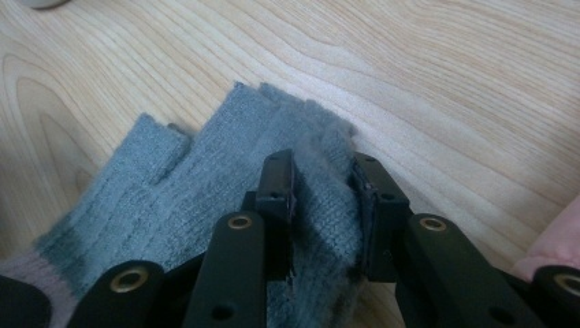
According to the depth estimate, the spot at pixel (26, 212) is fourteen centimetres from the camera.
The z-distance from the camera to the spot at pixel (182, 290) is six centimetres.
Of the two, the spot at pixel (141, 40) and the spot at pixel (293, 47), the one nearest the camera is the spot at pixel (293, 47).
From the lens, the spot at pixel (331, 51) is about fourteen centimetres away.
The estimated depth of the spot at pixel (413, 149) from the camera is twelve centimetres.
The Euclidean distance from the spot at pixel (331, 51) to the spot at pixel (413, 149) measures six centimetres.
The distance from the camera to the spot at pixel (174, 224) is nine centimetres.
